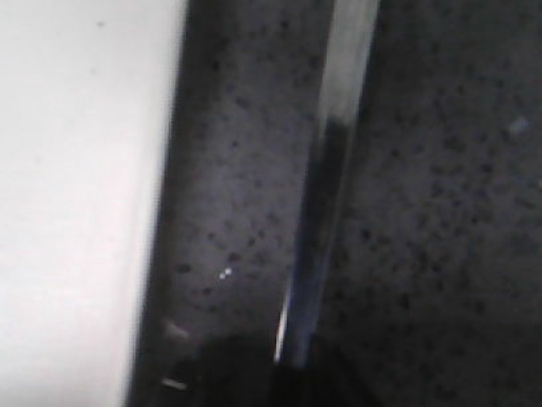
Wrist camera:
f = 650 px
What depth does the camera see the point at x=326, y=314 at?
Maybe 12.6 cm.
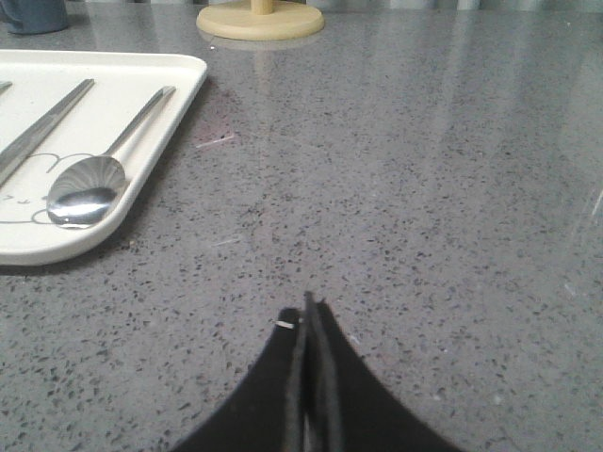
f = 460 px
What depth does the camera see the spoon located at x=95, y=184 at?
Maybe 23.9 cm.
